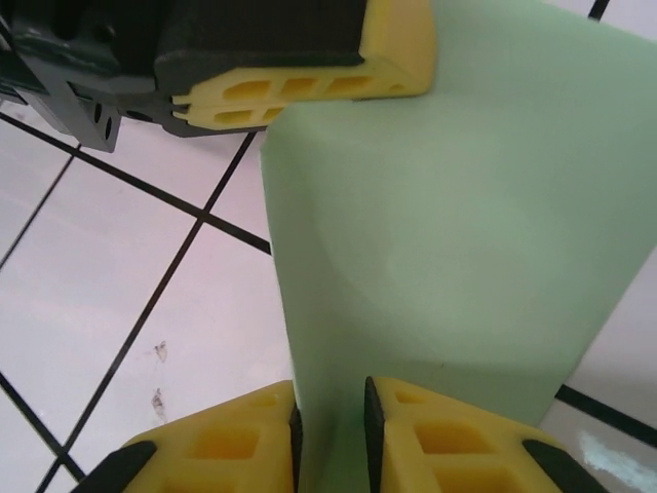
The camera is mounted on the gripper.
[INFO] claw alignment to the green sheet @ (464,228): right 4 centimetres, up 3 centimetres
